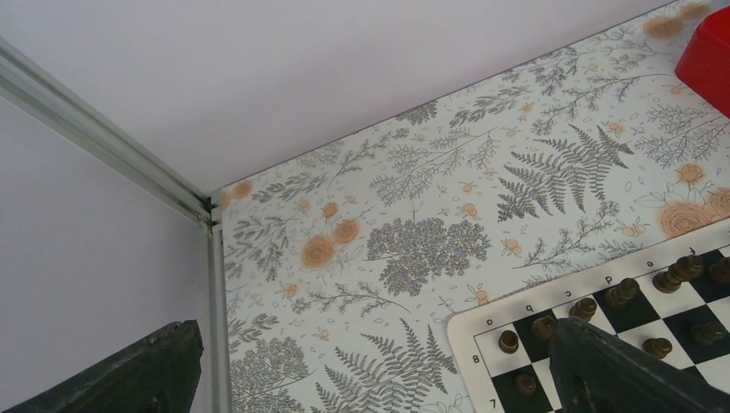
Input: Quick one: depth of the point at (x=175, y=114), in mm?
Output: 432
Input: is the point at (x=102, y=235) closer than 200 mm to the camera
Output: no
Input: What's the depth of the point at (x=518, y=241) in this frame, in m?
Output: 0.372
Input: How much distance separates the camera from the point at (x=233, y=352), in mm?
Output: 402
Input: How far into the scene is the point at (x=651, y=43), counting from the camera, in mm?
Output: 441
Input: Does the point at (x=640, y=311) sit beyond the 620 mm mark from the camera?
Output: no
